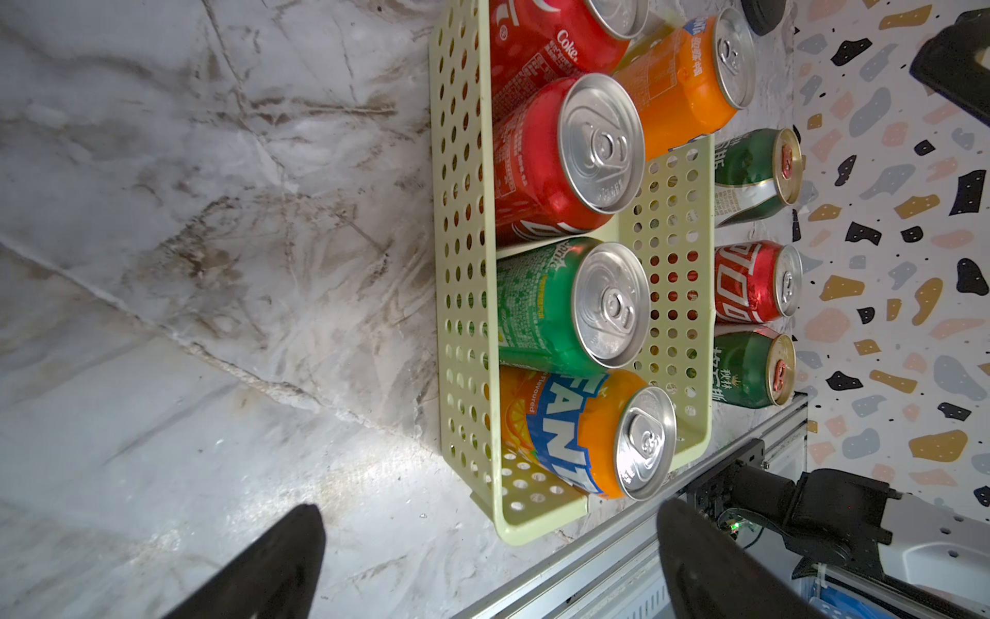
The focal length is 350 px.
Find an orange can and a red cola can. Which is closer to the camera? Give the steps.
Orange can: pixel (689, 74), depth ≈ 20.1 cm
Red cola can: pixel (568, 143), depth ≈ 14.4 cm
Comparison: 14.4 < 20.1
Answer: red cola can
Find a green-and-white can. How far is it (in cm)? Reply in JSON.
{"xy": [758, 162], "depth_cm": 26.3}
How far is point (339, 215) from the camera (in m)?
0.204
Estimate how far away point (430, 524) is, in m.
0.243
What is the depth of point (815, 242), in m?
0.619
